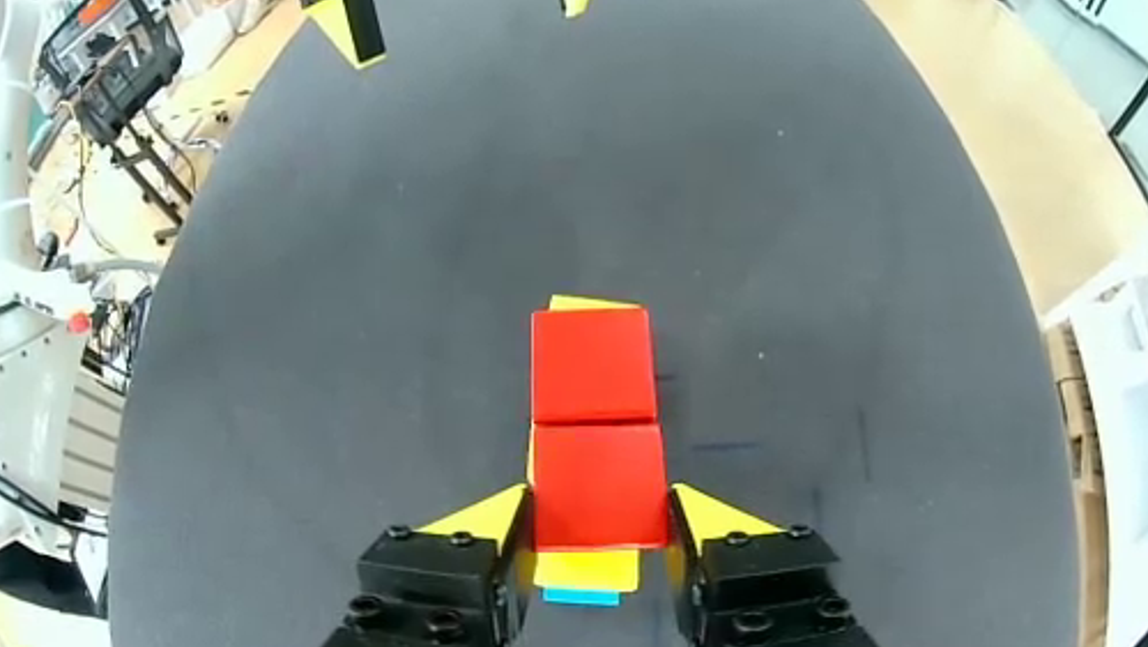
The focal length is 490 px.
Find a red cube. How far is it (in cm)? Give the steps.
Position in the image: (590, 353)
Edges: (533, 367), (653, 364)
Size in pixels = sqrt((653 - 533)^2 + (367 - 364)^2) = 120 px
Physical size: about 2.8 cm
Distance from the camera = focal length * physical size / size in pixels = 490 * 2.8 / 120 = 11.4 cm
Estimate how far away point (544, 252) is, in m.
0.28
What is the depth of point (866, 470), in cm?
22.1
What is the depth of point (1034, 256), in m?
1.23
